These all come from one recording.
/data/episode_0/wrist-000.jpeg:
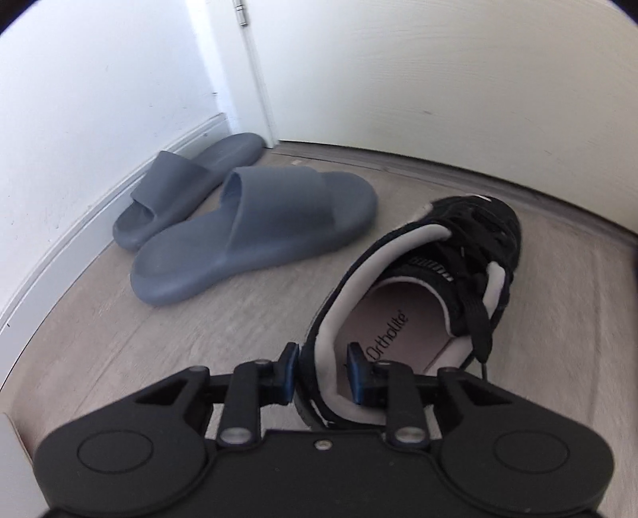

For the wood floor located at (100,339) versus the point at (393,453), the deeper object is the wood floor located at (100,339).
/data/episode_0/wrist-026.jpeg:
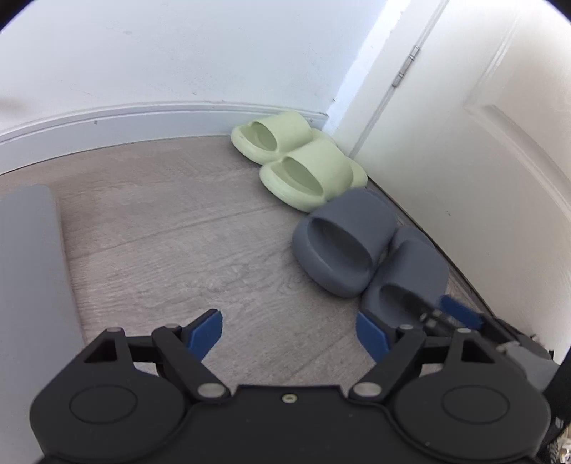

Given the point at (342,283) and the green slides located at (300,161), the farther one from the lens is the green slides located at (300,161).
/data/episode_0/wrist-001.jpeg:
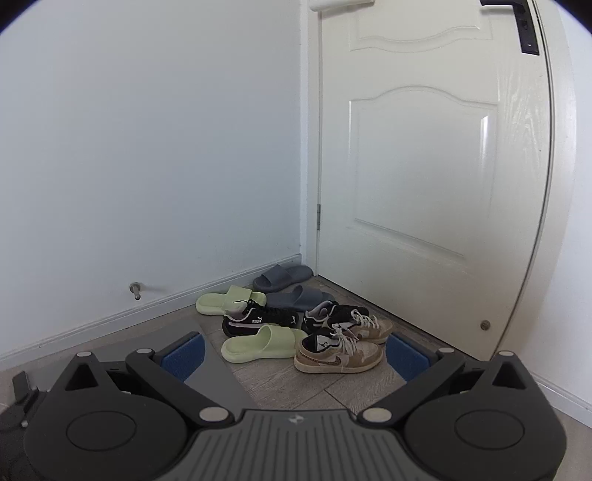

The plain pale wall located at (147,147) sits 68.5 centimetres from the camera.
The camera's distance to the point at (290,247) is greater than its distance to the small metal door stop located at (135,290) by 41.3 centimetres.
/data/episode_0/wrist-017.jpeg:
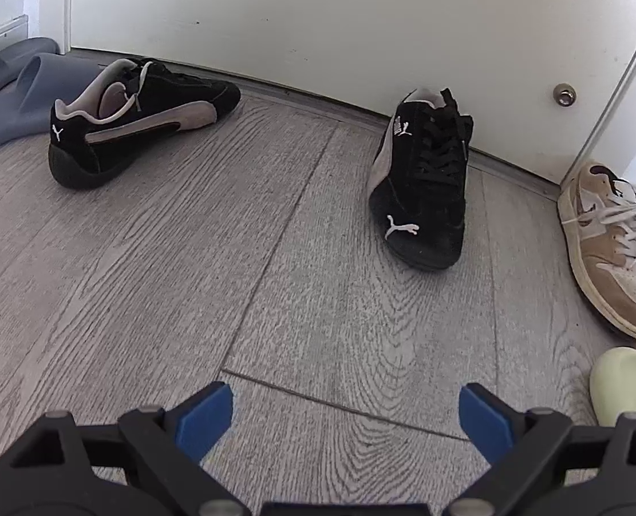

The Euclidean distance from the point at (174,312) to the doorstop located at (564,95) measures 49.5 centimetres.
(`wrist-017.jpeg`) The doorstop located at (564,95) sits 43.8 centimetres from the camera.
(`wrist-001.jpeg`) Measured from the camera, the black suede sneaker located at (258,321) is 83.1 centimetres away.
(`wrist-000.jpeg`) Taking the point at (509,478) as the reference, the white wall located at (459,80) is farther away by 19.7 centimetres.
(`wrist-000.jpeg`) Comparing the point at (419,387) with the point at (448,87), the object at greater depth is the point at (448,87).
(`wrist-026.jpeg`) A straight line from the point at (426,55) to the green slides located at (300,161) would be 35.6 centimetres long.
